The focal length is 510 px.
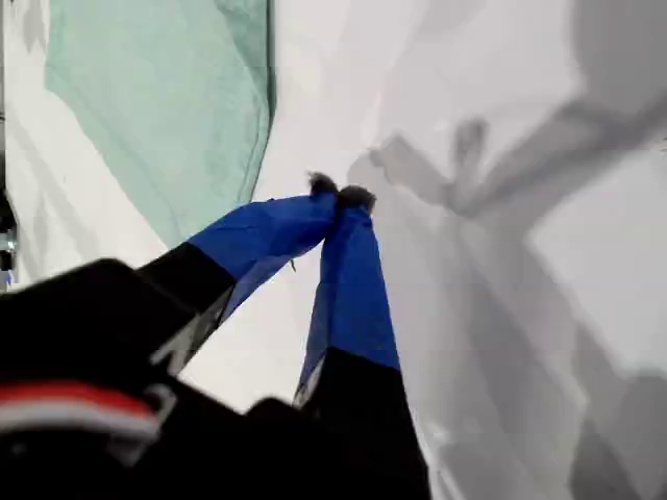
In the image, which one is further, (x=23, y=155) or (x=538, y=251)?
(x=23, y=155)

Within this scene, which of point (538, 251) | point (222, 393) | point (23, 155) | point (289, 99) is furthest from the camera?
point (23, 155)

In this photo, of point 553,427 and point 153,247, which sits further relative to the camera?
point 153,247

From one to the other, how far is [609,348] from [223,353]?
8.19 inches

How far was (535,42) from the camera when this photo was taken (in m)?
0.144

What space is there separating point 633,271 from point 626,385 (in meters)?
0.033

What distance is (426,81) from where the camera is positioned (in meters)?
0.170

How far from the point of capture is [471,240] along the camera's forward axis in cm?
17.0

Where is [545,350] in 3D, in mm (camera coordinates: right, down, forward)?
(66, 31, 159)

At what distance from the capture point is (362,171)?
0.648 ft

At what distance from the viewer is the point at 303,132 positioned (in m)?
0.216

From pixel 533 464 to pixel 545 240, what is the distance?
0.074m

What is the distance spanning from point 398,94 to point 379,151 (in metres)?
0.021

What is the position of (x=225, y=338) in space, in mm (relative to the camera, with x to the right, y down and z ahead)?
(-60, 50, 292)

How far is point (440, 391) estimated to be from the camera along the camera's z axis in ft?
0.620

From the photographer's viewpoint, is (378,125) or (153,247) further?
(153,247)

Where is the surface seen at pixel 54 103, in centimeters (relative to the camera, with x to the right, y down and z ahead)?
(-22.5, -12.0, 42.2)

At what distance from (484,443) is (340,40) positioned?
155 millimetres

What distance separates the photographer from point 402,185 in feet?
0.606

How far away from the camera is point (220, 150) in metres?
0.257

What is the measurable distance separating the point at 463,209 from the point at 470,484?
9.9cm

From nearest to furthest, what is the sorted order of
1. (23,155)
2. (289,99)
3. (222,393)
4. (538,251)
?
(538,251) → (289,99) → (222,393) → (23,155)

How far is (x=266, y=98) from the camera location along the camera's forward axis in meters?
0.228
